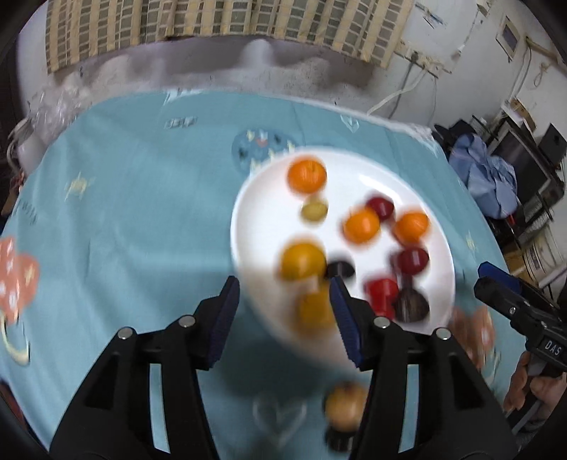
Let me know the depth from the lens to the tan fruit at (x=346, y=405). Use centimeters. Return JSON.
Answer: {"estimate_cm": 11.3}
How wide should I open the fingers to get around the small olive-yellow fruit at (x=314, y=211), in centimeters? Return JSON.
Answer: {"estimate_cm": 2.5}
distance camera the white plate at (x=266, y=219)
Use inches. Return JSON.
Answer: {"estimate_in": 8.4}
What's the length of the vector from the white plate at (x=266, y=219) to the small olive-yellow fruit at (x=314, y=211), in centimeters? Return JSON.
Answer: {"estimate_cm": 4.9}
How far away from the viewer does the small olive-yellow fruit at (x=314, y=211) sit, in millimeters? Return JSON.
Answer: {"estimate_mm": 219}
